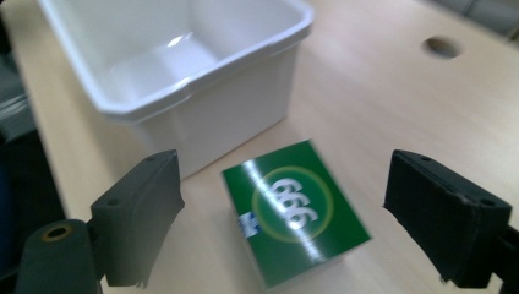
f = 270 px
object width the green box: 7.4 centimetres
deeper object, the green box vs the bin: The bin
